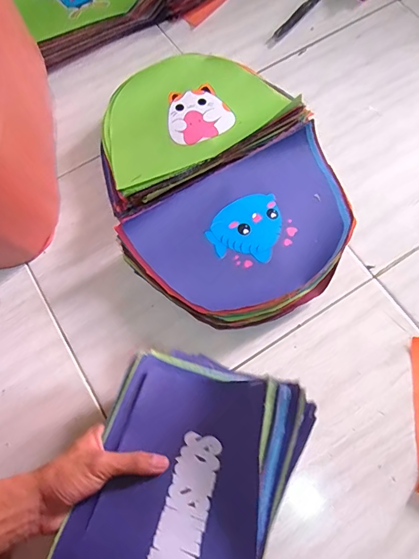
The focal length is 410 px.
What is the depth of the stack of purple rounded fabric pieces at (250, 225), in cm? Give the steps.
Opposite edges: (140, 276), (334, 173)
Actual size ~ 30.1 cm
Apparent size = sqrt((334 - 140)**2 + (276 - 173)**2) = 220 px
Depth = focal length * actual size / apparent size = 410 * 30.1 / 220 = 56.1 cm
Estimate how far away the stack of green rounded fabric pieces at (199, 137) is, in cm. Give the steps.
Opposite edges: (108, 195), (300, 96)
Actual size ~ 33.1 cm
Apparent size = sqrt((300 - 108)**2 + (195 - 96)**2) = 216 px
Depth = focal length * actual size / apparent size = 410 * 33.1 / 216 = 62.8 cm
